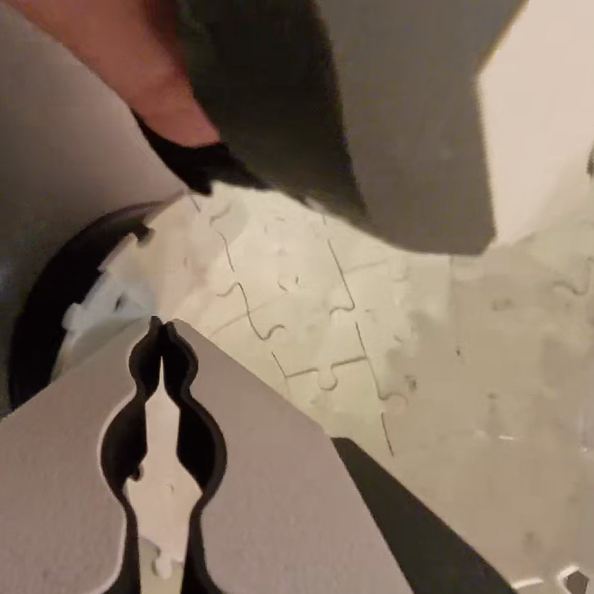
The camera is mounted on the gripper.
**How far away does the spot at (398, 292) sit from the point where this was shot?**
16.3 centimetres

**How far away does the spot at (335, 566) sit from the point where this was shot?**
7.3 centimetres

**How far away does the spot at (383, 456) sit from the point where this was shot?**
17.1 centimetres

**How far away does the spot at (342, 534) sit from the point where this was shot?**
7.8 centimetres

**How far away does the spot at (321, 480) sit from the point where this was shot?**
8.7 centimetres

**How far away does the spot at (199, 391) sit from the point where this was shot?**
10.4 centimetres

